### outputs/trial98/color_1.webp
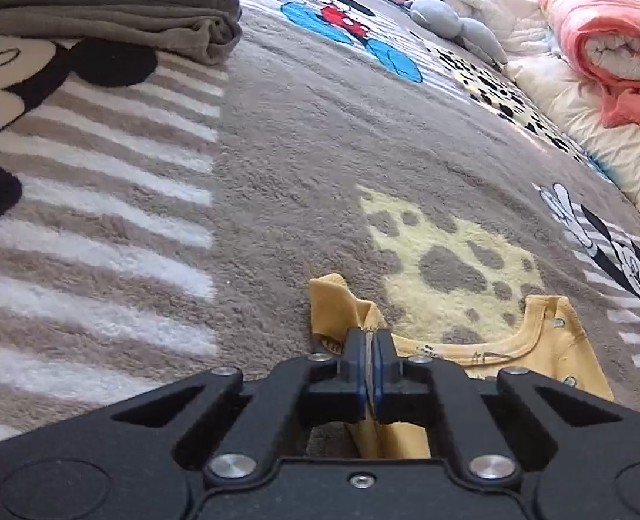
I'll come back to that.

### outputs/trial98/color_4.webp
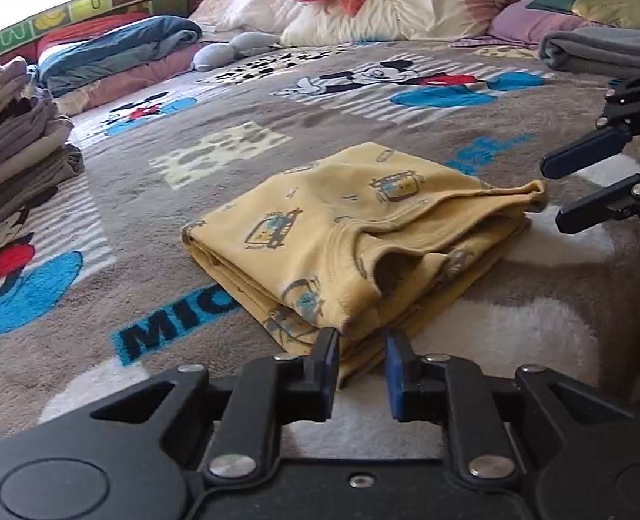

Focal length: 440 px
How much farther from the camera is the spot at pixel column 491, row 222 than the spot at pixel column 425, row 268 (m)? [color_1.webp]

0.073

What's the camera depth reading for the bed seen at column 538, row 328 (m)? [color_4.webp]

0.188

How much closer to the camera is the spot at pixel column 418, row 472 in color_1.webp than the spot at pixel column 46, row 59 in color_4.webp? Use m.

1.064

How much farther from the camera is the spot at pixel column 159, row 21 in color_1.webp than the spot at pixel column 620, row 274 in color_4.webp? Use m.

0.037

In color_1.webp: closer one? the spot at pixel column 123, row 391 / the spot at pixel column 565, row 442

spot at pixel column 565, row 442

